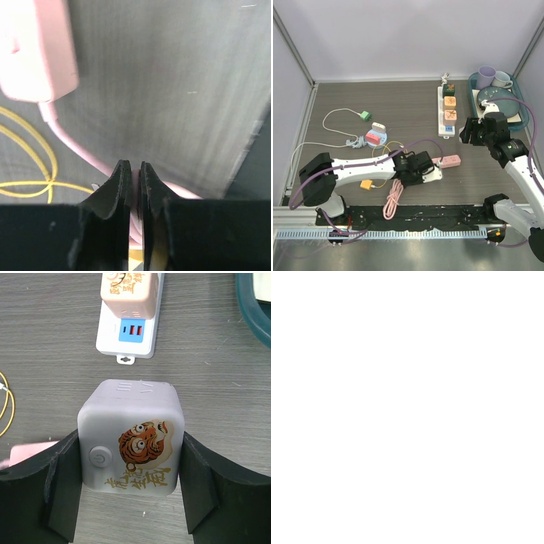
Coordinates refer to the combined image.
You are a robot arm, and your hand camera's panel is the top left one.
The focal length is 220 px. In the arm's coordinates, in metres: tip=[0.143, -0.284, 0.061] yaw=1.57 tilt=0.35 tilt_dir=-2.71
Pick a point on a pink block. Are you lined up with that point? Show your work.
Pink block: at (28, 51)
Going straight down, the gripper lands at: (144, 129)
Error right in the picture ~ -0.066 m
Error up in the picture ~ 0.068 m
Picture right, in the arm's axes = (cos(yaw), sin(yaw)) = (cos(1.57), sin(1.57)) = (0.001, 1.000)
Picture up, in the arm's axes = (-sin(yaw), cos(yaw)) = (-1.000, 0.001)
Move = error right * picture right + error up * picture up = -0.066 * (0.001, 1.000) + 0.068 * (-1.000, 0.001) = (-0.068, -0.066) m
New position = tip + move = (0.143, -0.284) + (-0.068, -0.066) = (0.075, -0.350) m
Distance to move = sqrt((-0.068)**2 + (-0.066)**2) = 0.095 m
Lined up (within 0.02 m)? 0.095 >= 0.02, so no
